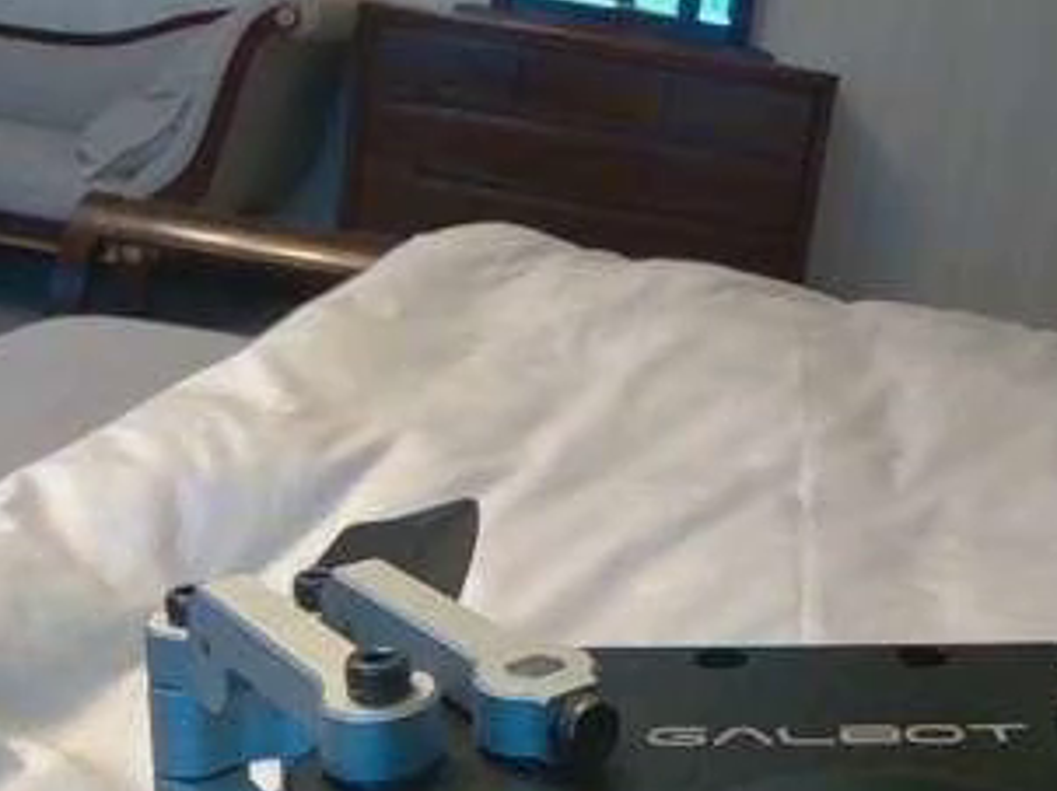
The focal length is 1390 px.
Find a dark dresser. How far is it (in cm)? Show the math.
Pixel: (593, 138)
Edge pixels: (350, 114), (820, 166)
Span in pixels = sqrt((820 - 350)^2 + (166 - 114)^2) = 473 px
Real span ≈ 114.3 cm
Depth = focal length * real span / span in pixels = 1390 * 114.3 / 473 = 335.9 cm
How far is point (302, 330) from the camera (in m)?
1.177
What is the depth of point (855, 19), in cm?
376.5
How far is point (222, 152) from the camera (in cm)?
315.1
